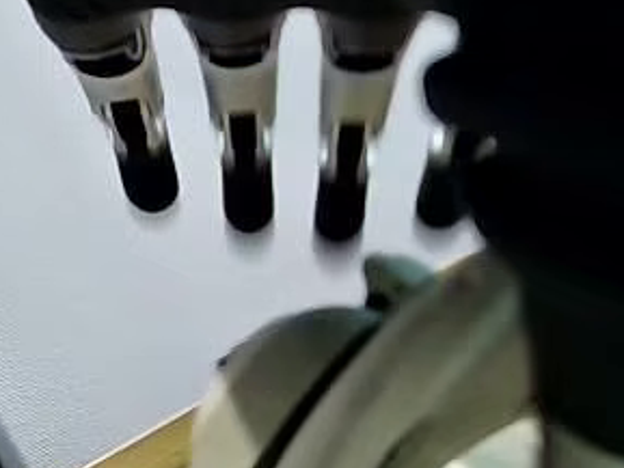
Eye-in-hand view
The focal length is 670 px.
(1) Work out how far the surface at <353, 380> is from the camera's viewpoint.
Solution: Around 7.6 cm.
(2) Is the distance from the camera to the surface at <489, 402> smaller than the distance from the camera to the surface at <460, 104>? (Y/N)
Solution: N.
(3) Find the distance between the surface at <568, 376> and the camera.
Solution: Looks like 5.9 cm.
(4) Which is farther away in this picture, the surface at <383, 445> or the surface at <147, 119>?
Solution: The surface at <147, 119> is more distant.
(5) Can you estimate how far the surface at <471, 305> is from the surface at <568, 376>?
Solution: That's roughly 2.0 cm.
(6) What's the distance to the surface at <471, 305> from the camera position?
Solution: 7.9 cm from the camera.
